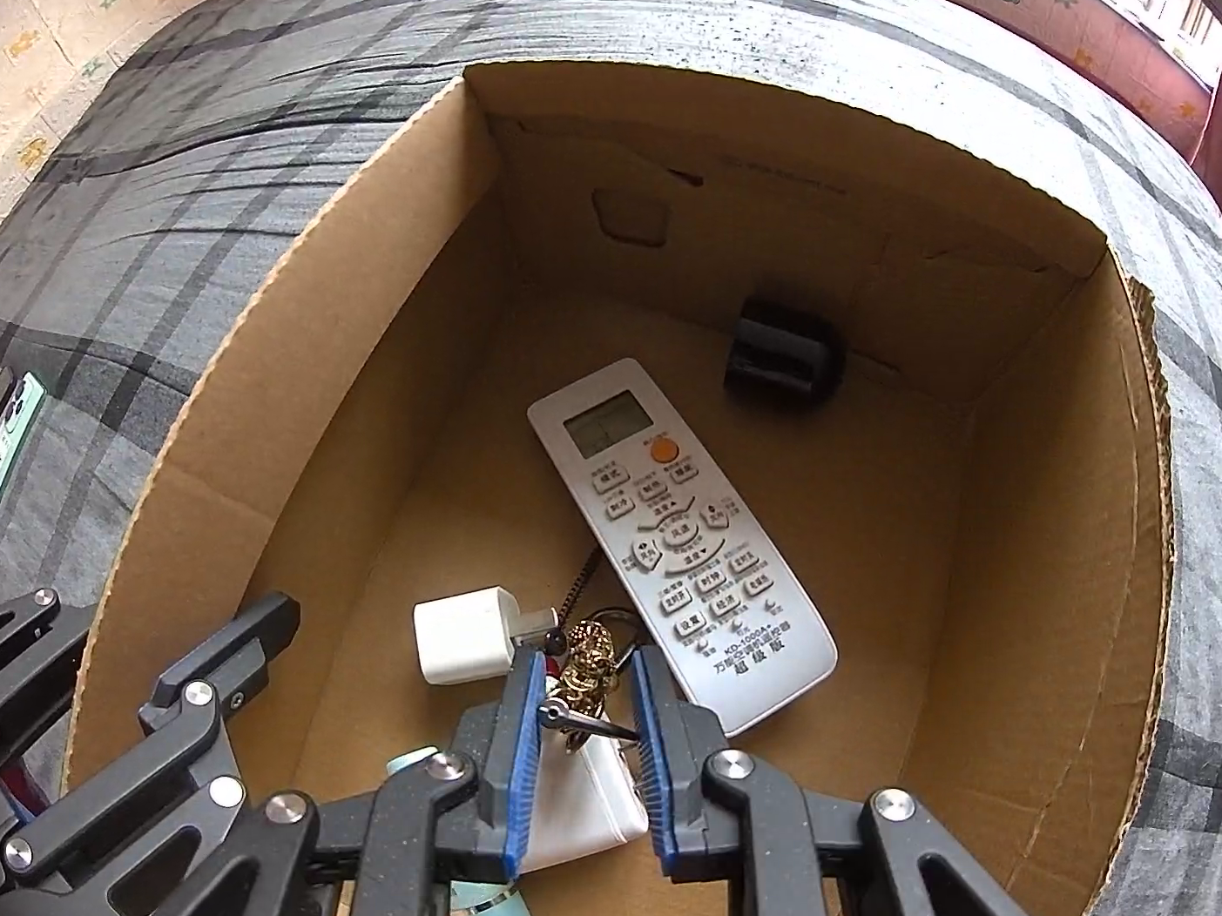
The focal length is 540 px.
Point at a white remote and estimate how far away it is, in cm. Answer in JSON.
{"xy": [746, 642], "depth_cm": 15.1}
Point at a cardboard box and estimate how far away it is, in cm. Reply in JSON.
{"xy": [968, 512], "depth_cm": 16.9}
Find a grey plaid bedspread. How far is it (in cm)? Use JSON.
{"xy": [213, 146], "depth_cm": 33.4}
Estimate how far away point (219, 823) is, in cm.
7.3
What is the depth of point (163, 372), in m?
0.244
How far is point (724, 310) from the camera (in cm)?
20.0
